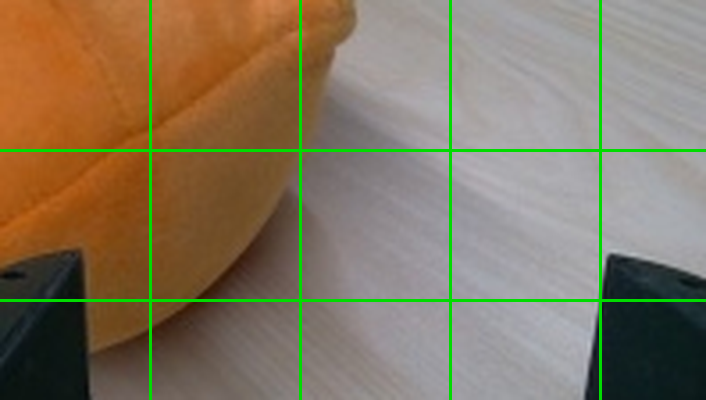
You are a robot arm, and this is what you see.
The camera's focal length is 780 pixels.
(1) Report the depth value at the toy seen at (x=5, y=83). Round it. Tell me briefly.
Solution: Close to 5 inches.
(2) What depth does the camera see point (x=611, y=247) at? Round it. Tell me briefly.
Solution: It's 7 inches away.
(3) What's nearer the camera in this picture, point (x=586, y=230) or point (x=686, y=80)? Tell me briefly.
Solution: Point (x=586, y=230) is closest.
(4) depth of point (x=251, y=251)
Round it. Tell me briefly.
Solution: About 8 inches.
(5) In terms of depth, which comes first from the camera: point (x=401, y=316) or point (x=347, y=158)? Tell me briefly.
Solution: Should be point (x=401, y=316).
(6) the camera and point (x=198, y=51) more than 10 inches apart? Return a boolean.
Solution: false
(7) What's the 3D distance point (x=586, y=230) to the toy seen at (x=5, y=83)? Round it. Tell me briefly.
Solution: Somewhere around 5 inches.
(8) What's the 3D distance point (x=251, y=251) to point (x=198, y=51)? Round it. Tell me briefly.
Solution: It comes to 3 inches.
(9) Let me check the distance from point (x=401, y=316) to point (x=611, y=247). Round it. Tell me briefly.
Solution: About 2 inches, straight-line.
